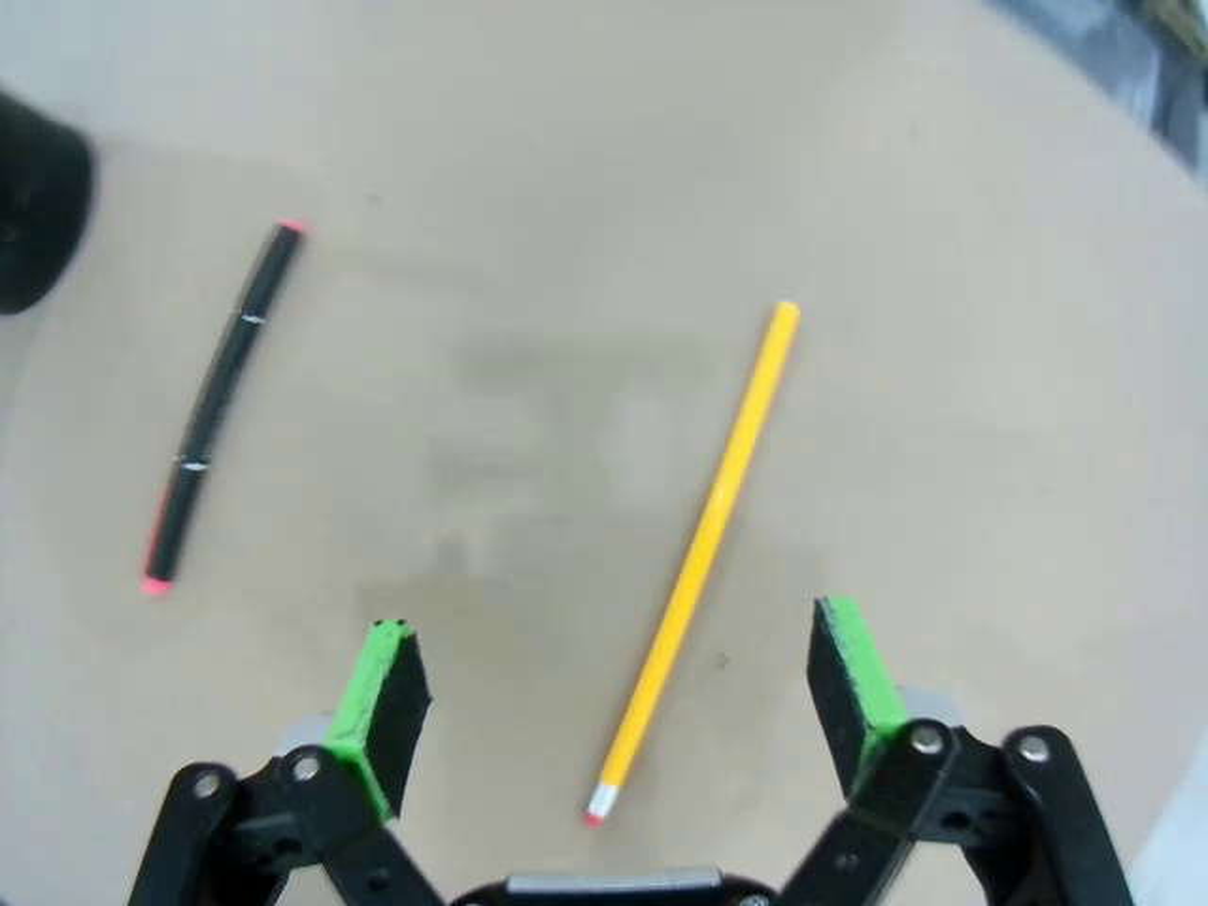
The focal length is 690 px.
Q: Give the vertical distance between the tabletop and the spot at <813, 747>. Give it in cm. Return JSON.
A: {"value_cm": 0.0}
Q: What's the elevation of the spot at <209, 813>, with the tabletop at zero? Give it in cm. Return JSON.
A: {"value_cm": 13.5}
